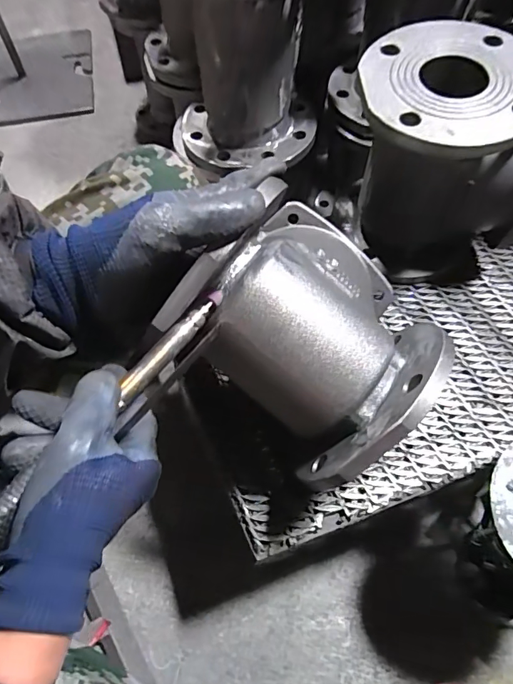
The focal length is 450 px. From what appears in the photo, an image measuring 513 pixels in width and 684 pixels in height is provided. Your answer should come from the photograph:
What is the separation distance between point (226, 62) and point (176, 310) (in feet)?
1.354

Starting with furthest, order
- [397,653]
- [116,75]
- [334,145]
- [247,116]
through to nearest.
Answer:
[116,75] > [334,145] > [247,116] > [397,653]

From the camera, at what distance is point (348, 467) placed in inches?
13.53

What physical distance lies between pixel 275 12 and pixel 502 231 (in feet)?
1.169

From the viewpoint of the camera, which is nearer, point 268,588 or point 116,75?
point 268,588

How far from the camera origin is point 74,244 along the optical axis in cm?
29.0

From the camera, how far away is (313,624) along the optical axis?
1.812ft

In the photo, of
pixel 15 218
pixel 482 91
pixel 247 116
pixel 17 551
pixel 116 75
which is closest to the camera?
pixel 17 551

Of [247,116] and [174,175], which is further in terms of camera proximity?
[247,116]

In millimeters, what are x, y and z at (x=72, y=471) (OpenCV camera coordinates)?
(-101, 74, 233)

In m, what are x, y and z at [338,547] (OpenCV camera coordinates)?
(0.115, 0.299, 0.608)

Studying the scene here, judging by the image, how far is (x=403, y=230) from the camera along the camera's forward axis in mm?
595

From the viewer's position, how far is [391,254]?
0.612 m

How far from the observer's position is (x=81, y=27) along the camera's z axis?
1.352 m

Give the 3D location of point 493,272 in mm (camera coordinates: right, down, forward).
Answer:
(299, -76, 608)

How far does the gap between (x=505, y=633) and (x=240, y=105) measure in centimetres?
77.1

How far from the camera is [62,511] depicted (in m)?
0.226

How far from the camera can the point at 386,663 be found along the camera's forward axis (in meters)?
0.525

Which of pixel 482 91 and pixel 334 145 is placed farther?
pixel 334 145

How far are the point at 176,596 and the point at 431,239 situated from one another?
0.574m

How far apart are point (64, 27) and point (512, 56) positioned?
4.222ft

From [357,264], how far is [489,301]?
22.4 cm

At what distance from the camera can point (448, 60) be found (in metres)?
0.502
